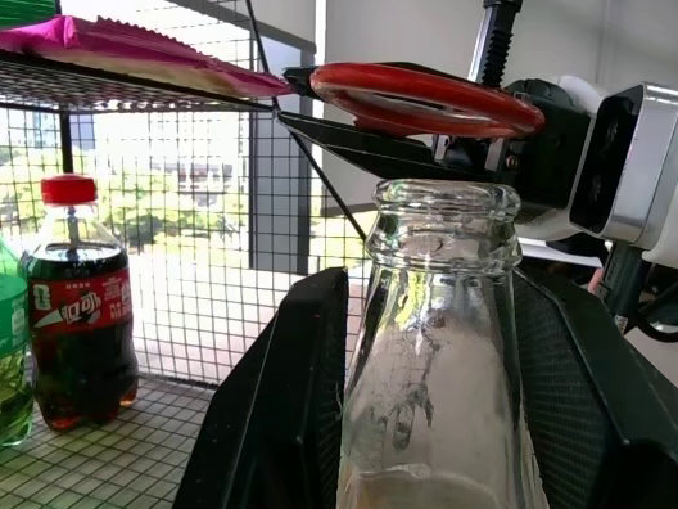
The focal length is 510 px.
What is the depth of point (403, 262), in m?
0.092
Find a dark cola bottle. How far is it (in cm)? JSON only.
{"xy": [80, 310], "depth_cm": 30.0}
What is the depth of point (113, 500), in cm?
25.6
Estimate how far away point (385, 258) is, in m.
0.093
